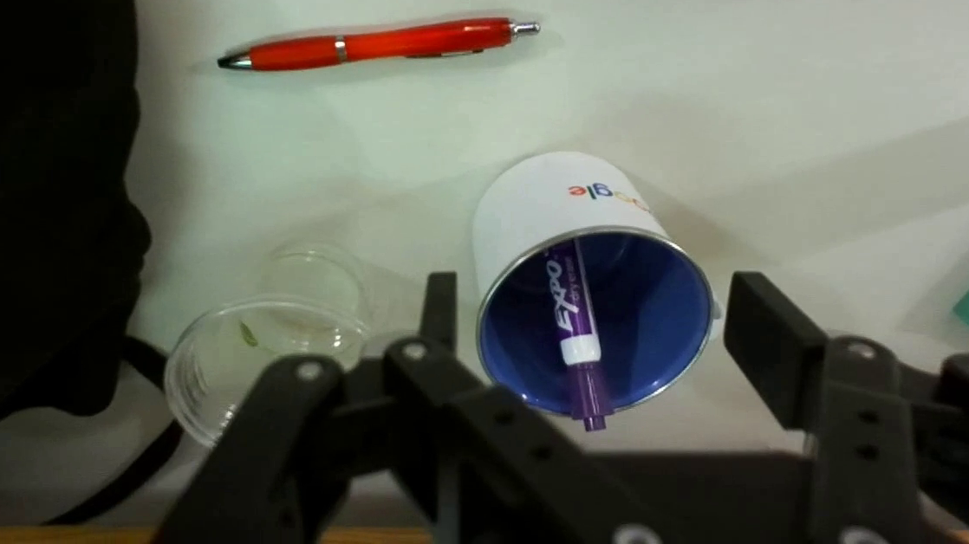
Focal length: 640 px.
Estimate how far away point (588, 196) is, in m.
0.26
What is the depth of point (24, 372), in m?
0.26
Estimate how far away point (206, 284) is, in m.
0.33
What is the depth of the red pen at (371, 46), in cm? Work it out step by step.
True size ≈ 13.7 cm
Edges: (218, 63), (538, 28)
Apparent size = √((538 − 218)² + (63 − 28)²) = 322 px
Distance from the camera = focal length × true size ÷ apparent size = 640 × 13.7 ÷ 322 = 27.2 cm
